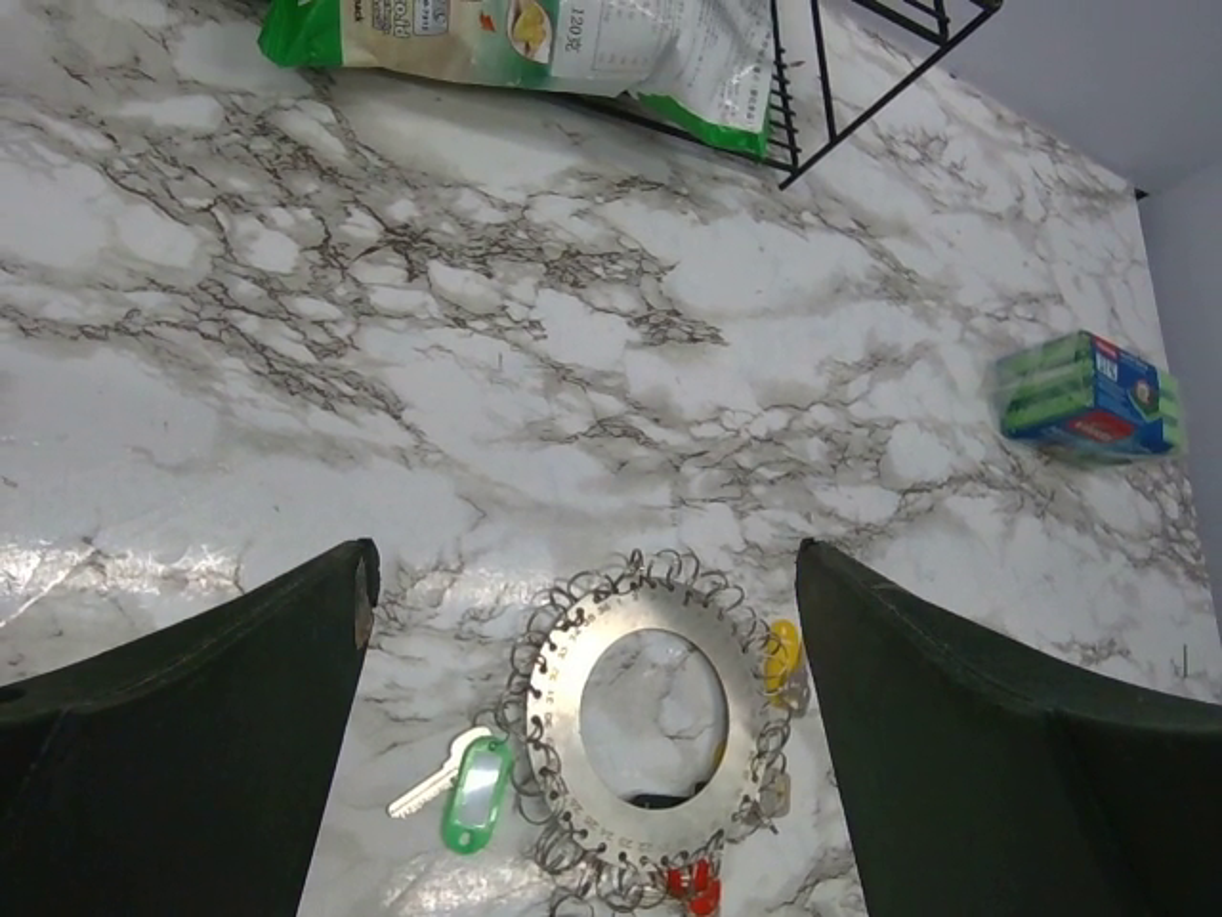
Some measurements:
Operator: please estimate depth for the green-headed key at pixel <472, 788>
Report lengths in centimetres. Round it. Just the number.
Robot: 33
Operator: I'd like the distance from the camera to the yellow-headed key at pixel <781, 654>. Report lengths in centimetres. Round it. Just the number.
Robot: 42
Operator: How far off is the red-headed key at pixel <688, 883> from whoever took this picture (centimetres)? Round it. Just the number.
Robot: 36
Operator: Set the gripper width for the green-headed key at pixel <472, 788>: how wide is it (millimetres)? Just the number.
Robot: 25
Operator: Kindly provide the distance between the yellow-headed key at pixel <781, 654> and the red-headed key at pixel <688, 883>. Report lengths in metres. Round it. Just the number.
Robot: 0.13
